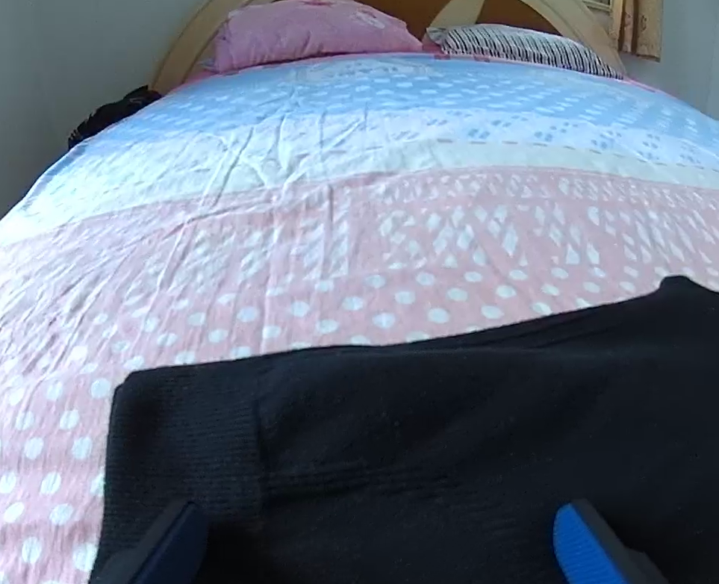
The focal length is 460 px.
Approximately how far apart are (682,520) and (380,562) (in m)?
0.088

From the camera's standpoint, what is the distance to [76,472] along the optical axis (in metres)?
0.135

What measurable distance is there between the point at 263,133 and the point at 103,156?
0.239 m

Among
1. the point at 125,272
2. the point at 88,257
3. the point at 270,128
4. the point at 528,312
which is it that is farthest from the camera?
the point at 270,128

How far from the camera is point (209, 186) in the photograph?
0.365 meters

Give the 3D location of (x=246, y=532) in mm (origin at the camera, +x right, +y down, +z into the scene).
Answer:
(-30, 61, 104)

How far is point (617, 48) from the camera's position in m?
1.591

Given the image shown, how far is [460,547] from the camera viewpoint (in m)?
0.099

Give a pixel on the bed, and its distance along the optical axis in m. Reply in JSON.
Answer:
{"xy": [314, 258], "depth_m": 0.250}

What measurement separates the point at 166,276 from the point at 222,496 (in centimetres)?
16.4

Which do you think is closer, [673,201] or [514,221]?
[514,221]

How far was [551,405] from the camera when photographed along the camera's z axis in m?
0.127

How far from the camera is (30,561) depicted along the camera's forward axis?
4.11 inches

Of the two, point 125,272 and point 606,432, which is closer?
point 606,432

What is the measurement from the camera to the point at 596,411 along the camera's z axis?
12.5 centimetres

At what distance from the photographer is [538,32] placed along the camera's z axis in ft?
4.663

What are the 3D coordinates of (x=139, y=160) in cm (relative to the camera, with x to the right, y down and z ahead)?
(-25.2, -16.2, 47.4)

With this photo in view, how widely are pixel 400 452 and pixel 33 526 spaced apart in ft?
0.436
